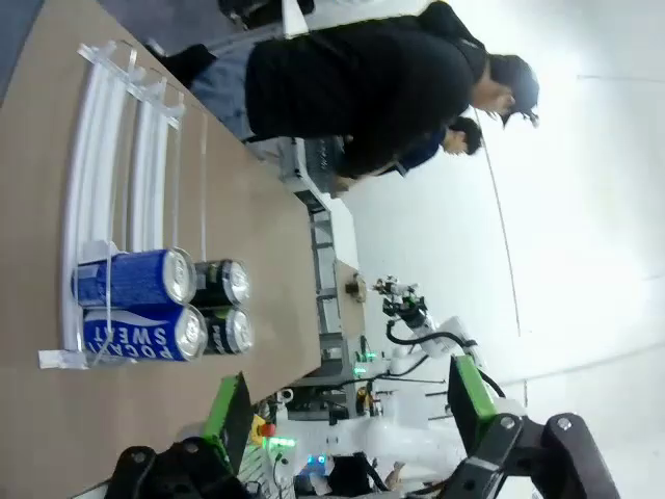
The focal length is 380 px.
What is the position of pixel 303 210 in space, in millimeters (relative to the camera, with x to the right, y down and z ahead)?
(-106, -163, 1351)

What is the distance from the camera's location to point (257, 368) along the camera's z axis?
78.8cm

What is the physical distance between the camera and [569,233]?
13.555 ft

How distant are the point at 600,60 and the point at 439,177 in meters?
2.986

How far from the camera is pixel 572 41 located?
387.2cm

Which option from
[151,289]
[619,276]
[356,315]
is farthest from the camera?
[619,276]

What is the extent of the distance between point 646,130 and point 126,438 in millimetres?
5821

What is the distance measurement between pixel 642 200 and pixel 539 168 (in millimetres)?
1526

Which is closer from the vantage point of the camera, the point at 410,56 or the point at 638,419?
the point at 410,56

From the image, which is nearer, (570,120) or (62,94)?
(62,94)

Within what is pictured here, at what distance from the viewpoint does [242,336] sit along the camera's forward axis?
1.386ft

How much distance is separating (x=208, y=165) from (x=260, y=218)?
0.259m

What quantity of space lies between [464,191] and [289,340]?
4175 mm

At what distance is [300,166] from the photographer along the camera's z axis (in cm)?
135.6

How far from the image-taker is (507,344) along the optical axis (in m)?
4.173

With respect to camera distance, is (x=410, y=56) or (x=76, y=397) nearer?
(x=76, y=397)

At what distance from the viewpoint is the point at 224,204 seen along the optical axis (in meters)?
0.743

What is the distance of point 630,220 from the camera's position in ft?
12.263

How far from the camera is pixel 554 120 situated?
408.3 cm

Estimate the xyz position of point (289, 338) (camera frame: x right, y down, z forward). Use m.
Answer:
(-0.121, 0.227, 1.018)

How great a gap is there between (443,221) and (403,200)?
589 millimetres

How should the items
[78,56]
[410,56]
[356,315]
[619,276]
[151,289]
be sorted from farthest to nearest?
[619,276] → [356,315] → [410,56] → [78,56] → [151,289]

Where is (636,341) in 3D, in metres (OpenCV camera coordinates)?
(3.822, 1.082, 3.584)
